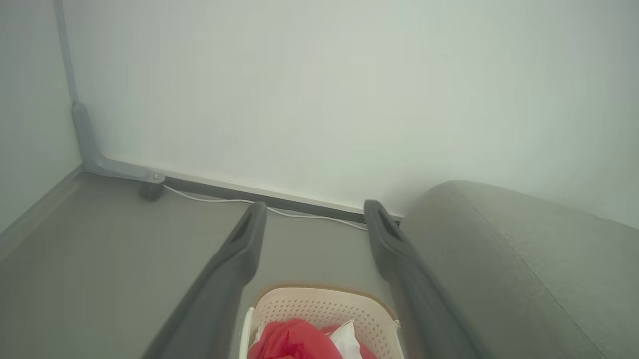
(1) Estimate the distance between the camera and the clothing at [294, 341]. Reply in plain English.
Solution: The clothing at [294, 341] sits 44.6 cm from the camera.
(2) Estimate the camera's range to the seat at [508, 259]. Reply in plain English.
Solution: The depth of the seat at [508, 259] is 47.0 cm.
(3) How far back from the lens is the basket at [324, 306]? Reply in plain English.
Solution: In this image, the depth of the basket at [324, 306] is roughly 51.8 cm.
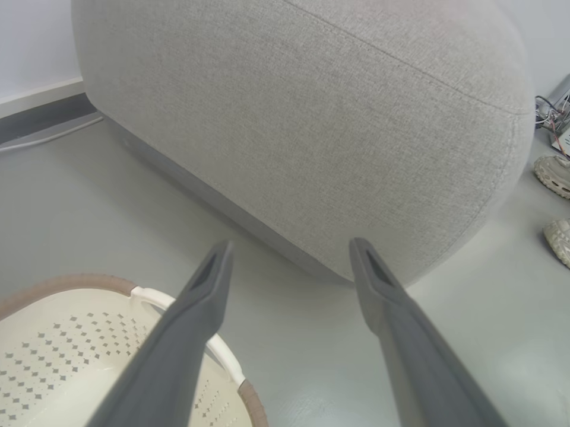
(4) Estimate the distance between the camera and point [503, 148]. Reply in plain English.
Solution: Point [503, 148] sits 22.1 cm from the camera.
(5) Estimate the camera's range to point [177, 280]. Reply in plain English.
Solution: The depth of point [177, 280] is 40.3 cm.
(6) How far back from the lens is point [190, 23]? Reply in plain English.
Solution: In this image, the depth of point [190, 23] is roughly 27.5 cm.
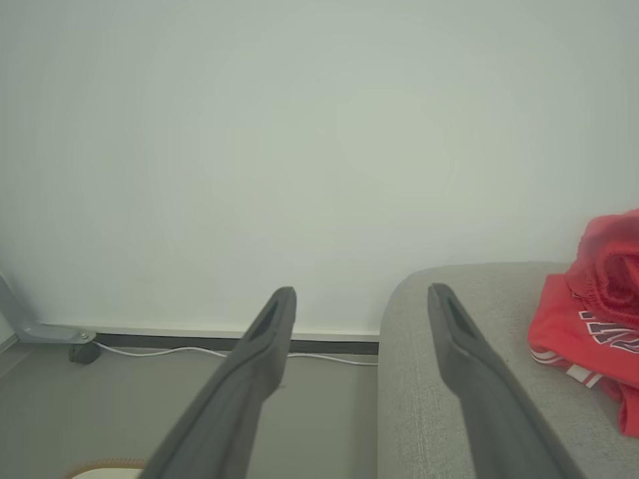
(7) Estimate the distance between the camera and point [108, 392]. Reply in plain English.
Solution: Point [108, 392] sits 79.1 cm from the camera.
(8) Estimate the camera's range to point [154, 162]. Reply in plain English.
Solution: The depth of point [154, 162] is 68.4 cm.
(9) How far back from the lens is point [221, 237]? Reply in plain English.
Solution: In this image, the depth of point [221, 237] is roughly 73.9 cm.
